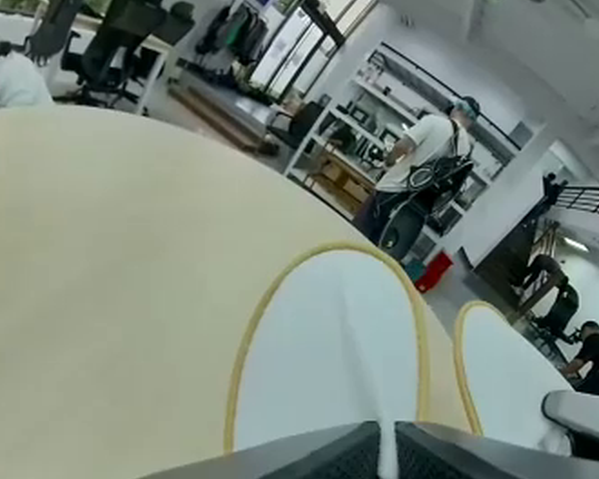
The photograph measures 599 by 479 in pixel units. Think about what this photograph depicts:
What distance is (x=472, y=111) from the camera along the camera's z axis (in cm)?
158.1

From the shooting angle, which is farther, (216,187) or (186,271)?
(216,187)

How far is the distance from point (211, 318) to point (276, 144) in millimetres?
3979

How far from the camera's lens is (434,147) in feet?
5.047

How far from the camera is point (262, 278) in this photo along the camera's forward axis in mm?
383

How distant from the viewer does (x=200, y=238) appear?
1.271ft

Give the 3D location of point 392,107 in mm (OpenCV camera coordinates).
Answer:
(940, -1480, 2837)

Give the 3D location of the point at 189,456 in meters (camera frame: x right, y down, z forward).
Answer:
(-0.088, 0.145, 0.162)

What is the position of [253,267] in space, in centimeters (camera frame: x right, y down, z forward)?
(-6.5, 3.8, 39.3)

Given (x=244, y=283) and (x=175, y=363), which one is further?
(x=244, y=283)

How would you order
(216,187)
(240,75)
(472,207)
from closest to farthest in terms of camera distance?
(216,187)
(472,207)
(240,75)

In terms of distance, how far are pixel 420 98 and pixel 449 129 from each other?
75.13 inches

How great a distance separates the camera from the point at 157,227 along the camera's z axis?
1.176ft

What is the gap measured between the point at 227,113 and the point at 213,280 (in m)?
4.236

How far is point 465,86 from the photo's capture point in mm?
6987

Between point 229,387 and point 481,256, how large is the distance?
566.8 cm

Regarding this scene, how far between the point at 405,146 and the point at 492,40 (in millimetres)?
2565

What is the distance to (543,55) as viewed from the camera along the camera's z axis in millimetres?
1934

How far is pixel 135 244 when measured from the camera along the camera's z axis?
31.5 cm

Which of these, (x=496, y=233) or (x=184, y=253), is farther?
(x=496, y=233)

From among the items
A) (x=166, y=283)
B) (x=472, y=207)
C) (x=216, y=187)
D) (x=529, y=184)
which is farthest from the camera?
(x=529, y=184)

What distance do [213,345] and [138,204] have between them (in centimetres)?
23.2

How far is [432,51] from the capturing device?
709.5 cm
